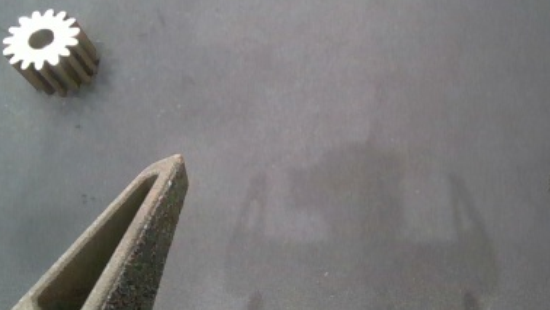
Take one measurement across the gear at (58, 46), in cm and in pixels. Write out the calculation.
Real size ~ 4.1 cm
Edge pixels: (26, 78), (79, 26)
Apparent size = sqrt((79 - 26)**2 + (78 - 26)**2) = 74 px
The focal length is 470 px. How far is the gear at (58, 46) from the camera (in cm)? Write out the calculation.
Depth = focal length * real size / apparent size = 470 * 4.1 / 74 = 26.0 cm
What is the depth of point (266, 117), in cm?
26.7
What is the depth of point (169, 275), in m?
0.23
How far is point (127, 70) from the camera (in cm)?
28.2
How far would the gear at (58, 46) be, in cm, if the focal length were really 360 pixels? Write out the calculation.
Depth = focal length * real size / apparent size = 360 * 4.1 / 74 = 19.9 cm
